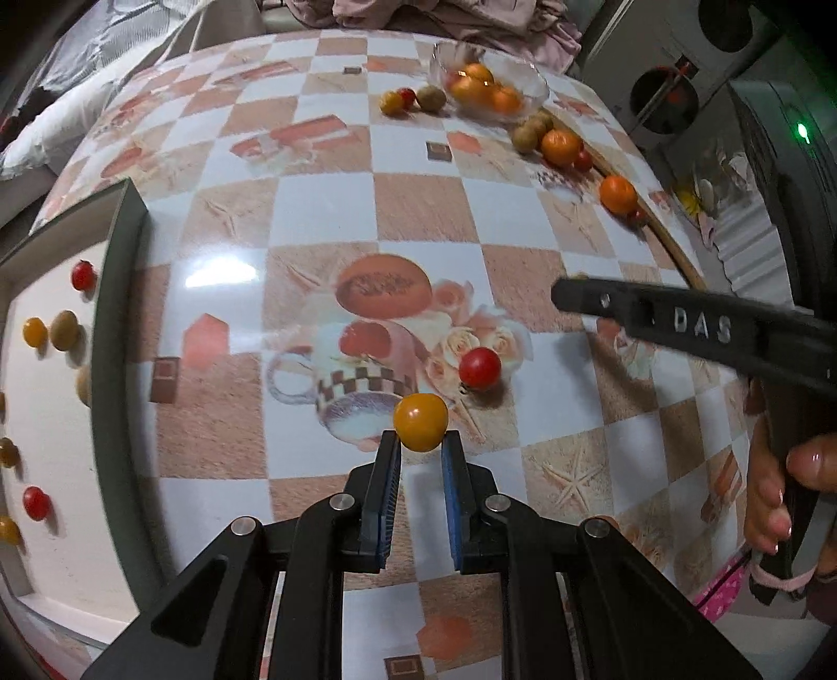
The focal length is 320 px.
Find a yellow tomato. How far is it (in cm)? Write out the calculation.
Pixel: (420, 421)
Endpoints: (421, 393), (421, 452)
Size in the image = 452 - 393 = 59 px
Real size ~ 2.3 cm
Distance from the camera = focal length * real size / size in the image = 320 * 2.3 / 59 = 12.5 cm
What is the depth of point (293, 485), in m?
0.137
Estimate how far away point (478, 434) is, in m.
0.164
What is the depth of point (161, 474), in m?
0.120
